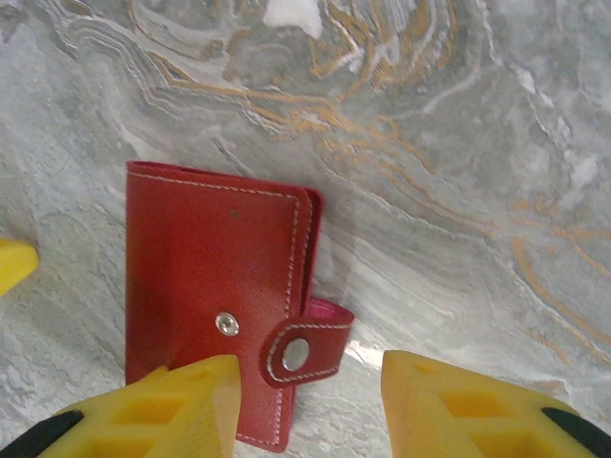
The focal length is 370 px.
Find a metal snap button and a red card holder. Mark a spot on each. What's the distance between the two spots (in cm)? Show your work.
Metal snap button: pixel (296, 353), depth ≈ 11.2 cm
Red card holder: pixel (221, 245), depth ≈ 12.6 cm
Offset across the image ≈ 4.1 cm
Depth offset = 12.6 - 11.2 = 1.4 cm
Distance = sqrt(offset across the image^2 + depth offset^2) = sqrt(4.1^2 + 1.4^2) = 4.3 cm
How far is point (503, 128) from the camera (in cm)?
11.3
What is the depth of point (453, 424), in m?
0.059
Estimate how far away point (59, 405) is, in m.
0.193
